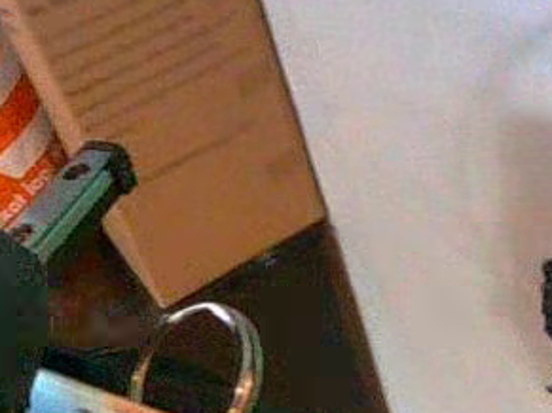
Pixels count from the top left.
Quick one: the point at x=99, y=211 or the point at x=403, y=48, which is farther out from the camera?
A: the point at x=99, y=211
B: the point at x=403, y=48
-> B
Using depth, how far is the point at x=103, y=114 from the point at x=243, y=8?
A: 2.9 cm
B: 6.3 cm
C: 13.7 cm
D: 1.3 cm
-> C
Find the distance between the point at x=342, y=44 and the camera.
A: 86.7 cm
B: 52.8 cm
-> B
